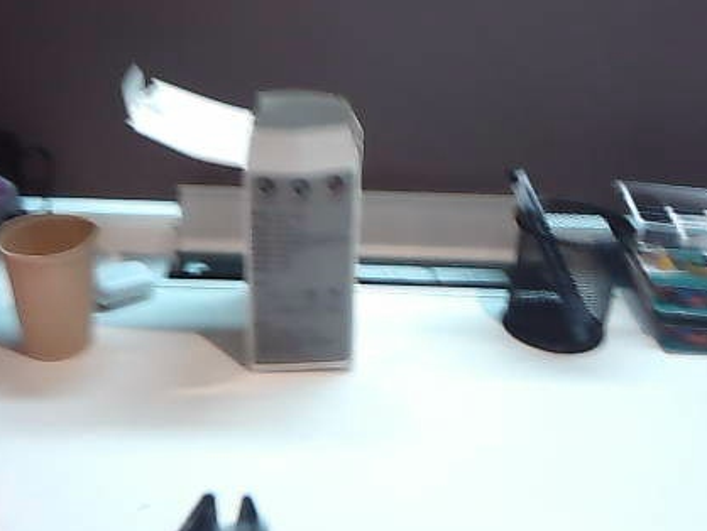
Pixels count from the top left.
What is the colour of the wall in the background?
The wall is a dark purplish brown.
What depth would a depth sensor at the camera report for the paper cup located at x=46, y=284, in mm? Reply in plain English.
Maybe 539 mm.
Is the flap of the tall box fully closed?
No, the flap is open.
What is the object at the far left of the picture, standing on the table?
It is a cup.
